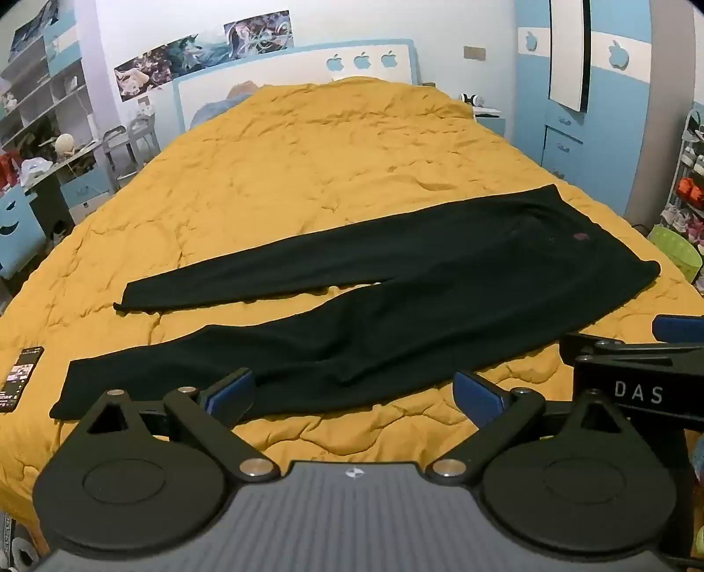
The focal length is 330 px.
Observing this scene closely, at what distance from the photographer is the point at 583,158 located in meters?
1.409

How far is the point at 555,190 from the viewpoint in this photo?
24.10 inches

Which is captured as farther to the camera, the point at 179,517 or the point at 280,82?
the point at 280,82

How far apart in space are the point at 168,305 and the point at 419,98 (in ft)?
4.683

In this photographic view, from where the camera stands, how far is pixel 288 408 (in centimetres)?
30.2

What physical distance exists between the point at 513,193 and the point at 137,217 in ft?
3.128

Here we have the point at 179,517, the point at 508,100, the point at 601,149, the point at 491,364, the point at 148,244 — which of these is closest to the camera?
the point at 179,517

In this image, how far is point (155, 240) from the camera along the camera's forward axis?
66.0 centimetres

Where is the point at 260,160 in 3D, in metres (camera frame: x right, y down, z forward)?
(-0.311, -0.456, 1.012)

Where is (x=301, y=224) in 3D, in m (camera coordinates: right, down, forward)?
(-0.102, -0.141, 0.627)

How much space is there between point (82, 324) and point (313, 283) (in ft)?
1.479

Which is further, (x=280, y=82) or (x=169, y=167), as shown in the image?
(x=280, y=82)

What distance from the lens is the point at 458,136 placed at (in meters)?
1.030

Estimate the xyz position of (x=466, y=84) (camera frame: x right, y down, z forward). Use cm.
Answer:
(75.1, -143.6, 181.3)

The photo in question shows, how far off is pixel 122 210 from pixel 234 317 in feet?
2.268

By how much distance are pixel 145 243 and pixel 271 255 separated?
0.363 metres

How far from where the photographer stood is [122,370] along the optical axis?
0.333 m

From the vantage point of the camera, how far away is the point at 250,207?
72.4cm

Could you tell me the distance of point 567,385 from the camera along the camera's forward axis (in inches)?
11.48

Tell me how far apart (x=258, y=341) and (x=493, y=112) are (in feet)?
6.428

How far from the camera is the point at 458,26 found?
153.9 cm

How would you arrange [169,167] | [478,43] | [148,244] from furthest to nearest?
[478,43] > [169,167] > [148,244]

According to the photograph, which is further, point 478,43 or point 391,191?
point 478,43
